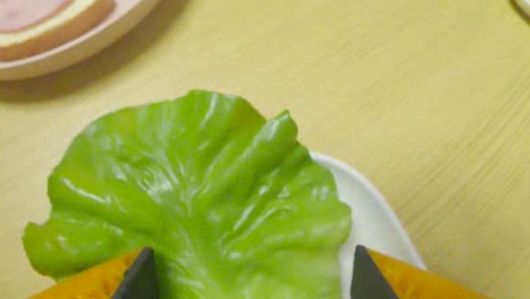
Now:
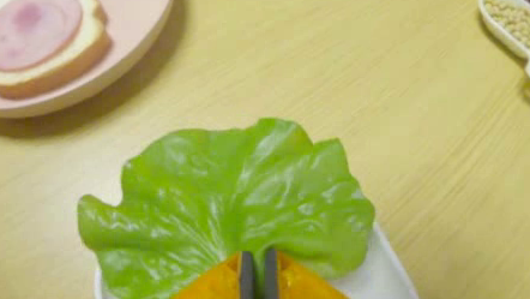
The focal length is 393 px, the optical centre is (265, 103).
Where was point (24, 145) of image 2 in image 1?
[18, 110]
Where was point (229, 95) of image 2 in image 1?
[237, 60]
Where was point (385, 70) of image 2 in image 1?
[408, 39]
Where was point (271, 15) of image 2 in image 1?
out of view
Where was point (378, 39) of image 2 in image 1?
[401, 7]
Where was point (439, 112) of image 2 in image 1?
[465, 86]
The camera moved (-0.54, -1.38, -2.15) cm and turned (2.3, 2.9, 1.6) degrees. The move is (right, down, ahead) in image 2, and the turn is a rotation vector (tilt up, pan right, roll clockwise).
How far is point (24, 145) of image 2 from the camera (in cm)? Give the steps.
Match in image 1: (18, 110)
Lens distortion: too large to triangulate
Depth by eye ≈ 22.0 cm
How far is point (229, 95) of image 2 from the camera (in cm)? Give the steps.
Match in image 1: (237, 60)
Lens distortion: too large to triangulate
Depth by eye ≈ 25.3 cm
